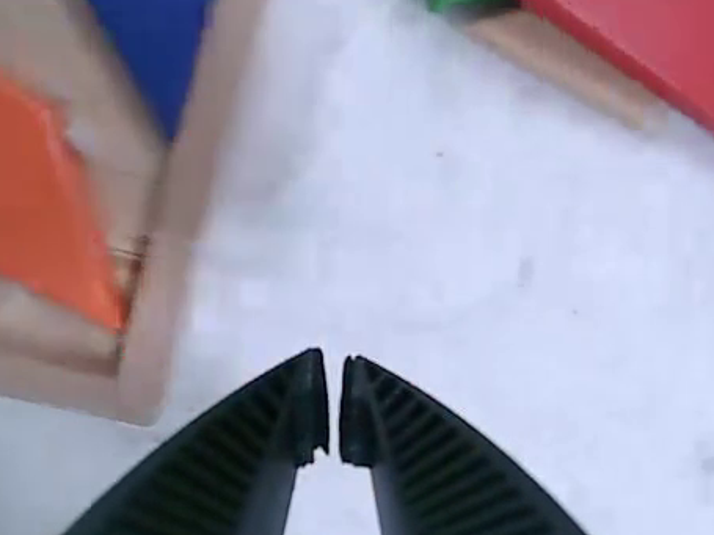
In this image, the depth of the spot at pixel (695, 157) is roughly 152 mm.
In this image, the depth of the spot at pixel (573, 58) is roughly 141 mm.
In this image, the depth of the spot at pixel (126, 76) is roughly 151 mm.
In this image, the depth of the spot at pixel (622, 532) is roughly 171 mm.
